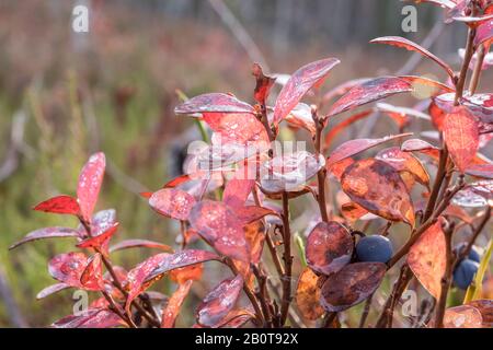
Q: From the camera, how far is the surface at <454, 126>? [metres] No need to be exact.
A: 0.22 metres.
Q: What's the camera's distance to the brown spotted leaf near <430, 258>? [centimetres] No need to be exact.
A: 22 centimetres.
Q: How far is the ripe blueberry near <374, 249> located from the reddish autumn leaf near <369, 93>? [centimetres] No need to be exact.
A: 4 centimetres.
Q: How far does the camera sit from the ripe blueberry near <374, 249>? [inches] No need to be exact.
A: 9 inches.
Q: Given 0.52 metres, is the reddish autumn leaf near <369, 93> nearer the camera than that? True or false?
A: True.
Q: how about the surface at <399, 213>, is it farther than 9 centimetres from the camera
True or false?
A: True.
